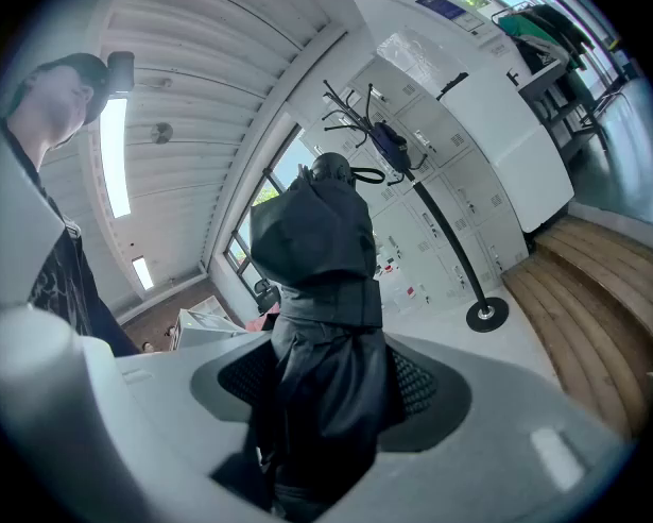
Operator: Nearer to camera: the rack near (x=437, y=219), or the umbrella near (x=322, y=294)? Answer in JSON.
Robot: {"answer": "umbrella"}
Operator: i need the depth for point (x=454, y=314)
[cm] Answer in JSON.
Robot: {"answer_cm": 100}
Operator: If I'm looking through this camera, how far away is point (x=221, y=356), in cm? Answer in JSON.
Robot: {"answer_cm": 7}
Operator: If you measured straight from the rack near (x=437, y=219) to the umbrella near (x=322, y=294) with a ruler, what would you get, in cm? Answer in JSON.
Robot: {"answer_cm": 89}
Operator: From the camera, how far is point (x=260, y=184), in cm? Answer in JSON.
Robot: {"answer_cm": 234}
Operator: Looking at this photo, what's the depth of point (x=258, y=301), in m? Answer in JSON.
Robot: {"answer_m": 2.24}
